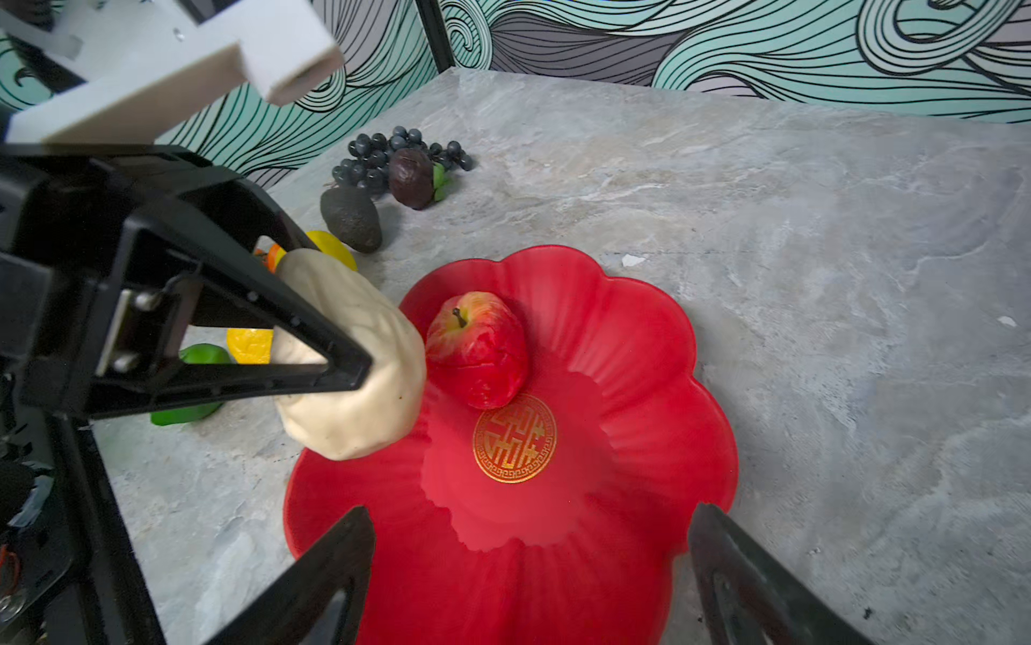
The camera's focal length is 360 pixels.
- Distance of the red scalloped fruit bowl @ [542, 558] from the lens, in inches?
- 8.0 inches
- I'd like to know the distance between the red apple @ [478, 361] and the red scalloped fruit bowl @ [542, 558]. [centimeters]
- 11.0 centimeters
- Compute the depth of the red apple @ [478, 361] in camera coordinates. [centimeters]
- 22.4 centimeters
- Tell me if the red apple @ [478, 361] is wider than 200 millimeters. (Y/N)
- N
